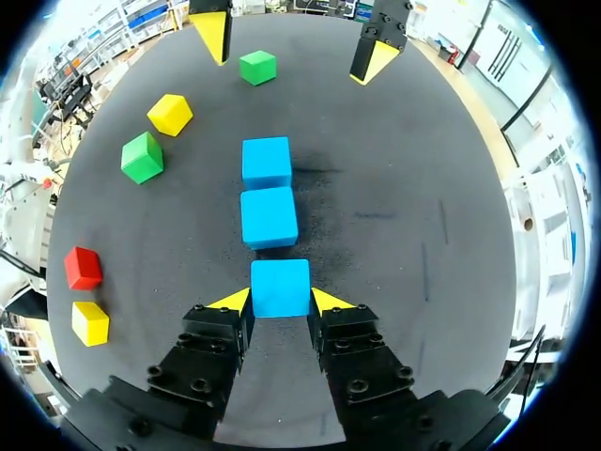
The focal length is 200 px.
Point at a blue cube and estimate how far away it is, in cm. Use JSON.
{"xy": [279, 287], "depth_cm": 9.5}
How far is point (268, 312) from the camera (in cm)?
9.2
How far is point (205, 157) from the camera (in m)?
0.154
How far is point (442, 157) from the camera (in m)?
0.161
